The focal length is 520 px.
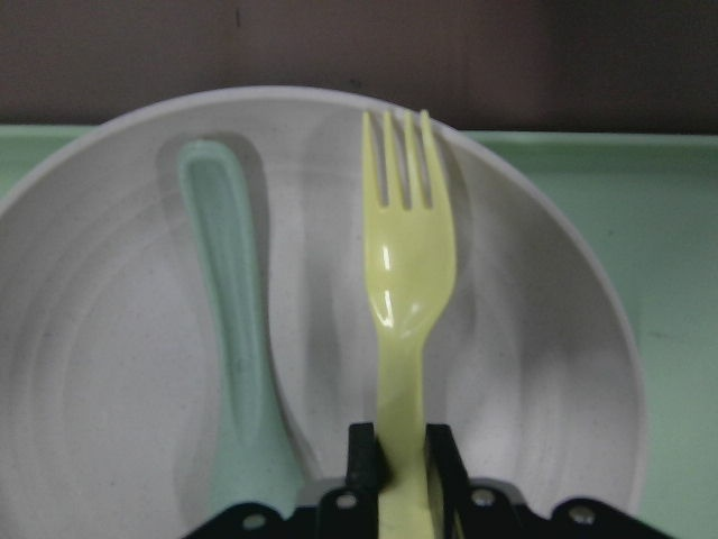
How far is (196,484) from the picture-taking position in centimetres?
16.5

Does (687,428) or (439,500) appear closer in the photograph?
(439,500)

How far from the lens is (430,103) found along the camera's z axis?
0.511ft

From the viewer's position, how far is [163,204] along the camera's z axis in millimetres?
145

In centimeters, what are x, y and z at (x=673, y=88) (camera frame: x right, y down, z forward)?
(9.6, -5.6, 15.9)

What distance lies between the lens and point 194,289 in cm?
15.5

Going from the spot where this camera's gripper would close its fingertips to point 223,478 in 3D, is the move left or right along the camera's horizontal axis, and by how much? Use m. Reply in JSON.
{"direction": "left", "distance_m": 0.056}

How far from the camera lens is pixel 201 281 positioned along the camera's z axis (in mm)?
154

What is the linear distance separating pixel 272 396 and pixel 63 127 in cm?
9.7

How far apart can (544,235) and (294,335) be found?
7.8cm

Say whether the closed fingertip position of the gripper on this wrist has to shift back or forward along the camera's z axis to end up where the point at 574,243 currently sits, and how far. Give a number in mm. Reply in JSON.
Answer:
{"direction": "back", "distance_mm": 27}

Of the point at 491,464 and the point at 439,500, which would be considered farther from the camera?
the point at 491,464

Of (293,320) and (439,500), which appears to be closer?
(439,500)

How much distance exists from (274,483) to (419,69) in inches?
5.32

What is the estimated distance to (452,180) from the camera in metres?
0.146

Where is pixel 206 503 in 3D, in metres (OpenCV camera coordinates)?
(-0.049, 0.074, 0.166)

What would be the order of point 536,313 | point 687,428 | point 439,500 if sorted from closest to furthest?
1. point 439,500
2. point 536,313
3. point 687,428

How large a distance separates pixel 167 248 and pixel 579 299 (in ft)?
0.385

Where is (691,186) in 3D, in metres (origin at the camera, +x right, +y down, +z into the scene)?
(0.104, -0.026, 0.162)

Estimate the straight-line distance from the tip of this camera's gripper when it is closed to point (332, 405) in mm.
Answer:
26

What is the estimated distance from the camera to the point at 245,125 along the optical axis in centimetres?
13.2

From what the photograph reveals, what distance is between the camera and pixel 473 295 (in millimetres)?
159

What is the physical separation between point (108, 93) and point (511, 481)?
17.2 cm

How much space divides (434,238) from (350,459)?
0.209 ft

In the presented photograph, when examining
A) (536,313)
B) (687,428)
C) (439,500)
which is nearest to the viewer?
(439,500)

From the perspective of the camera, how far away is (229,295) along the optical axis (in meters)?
0.152

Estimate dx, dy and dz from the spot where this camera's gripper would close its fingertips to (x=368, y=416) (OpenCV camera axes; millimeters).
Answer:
(-10, -12, 5)
